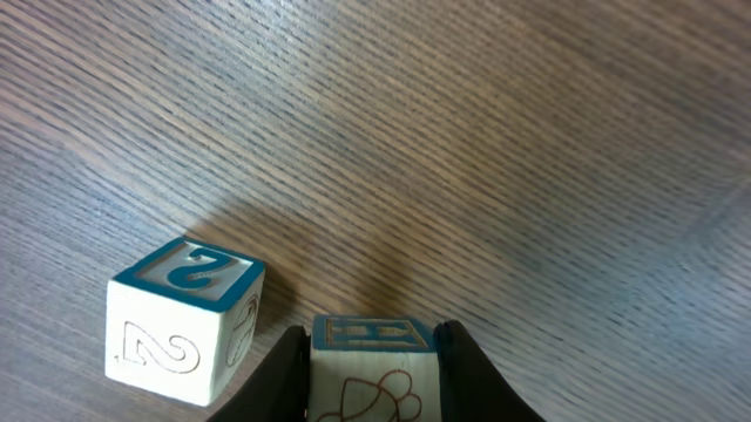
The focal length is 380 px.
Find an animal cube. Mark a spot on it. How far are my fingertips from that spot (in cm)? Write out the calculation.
Where the fingertips would meet: at (373, 346), depth ≈ 9.5 cm
Animal cube: at (183, 298), depth ≈ 9.1 cm
Ahead = object depth - fingertip depth = 9.1 - 9.5 = -0.4 cm
Right of the fingertips ≈ -4.5 cm
Down from the fingertips ≈ -1.3 cm
Distance = sqrt(ahead^2 + right^2 + down^2) = sqrt((-0.4)^2 + (-4.5)^2 + (-1.3)^2) = 4.7 cm
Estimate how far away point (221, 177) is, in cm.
11.0
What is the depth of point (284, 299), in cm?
12.1
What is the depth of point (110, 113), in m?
0.108
